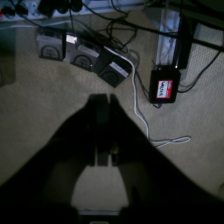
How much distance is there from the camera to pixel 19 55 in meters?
0.67

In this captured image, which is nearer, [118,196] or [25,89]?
[25,89]

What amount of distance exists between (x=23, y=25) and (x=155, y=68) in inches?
19.64

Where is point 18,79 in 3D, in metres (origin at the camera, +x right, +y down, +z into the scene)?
(-0.420, -0.146, 0.729)

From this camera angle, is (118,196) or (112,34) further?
(118,196)

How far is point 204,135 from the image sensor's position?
967 millimetres

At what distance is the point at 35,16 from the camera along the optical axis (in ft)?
1.60

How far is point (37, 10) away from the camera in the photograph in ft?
1.53

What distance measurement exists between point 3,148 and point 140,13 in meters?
1.01

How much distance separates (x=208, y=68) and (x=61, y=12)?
24.96 inches

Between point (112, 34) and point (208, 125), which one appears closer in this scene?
point (112, 34)

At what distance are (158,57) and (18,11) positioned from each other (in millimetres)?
480

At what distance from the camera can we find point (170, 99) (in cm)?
71.4

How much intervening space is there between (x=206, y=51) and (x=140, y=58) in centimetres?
27.0

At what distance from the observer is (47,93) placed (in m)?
0.77

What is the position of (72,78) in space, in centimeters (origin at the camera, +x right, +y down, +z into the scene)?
(-17.3, -14.8, 72.9)

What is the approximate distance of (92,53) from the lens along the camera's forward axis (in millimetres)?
632

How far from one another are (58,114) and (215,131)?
84.6cm

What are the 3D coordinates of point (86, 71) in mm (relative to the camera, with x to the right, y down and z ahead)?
(-109, -170, 716)

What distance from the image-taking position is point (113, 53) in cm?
65.7

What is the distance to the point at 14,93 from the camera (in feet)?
2.52
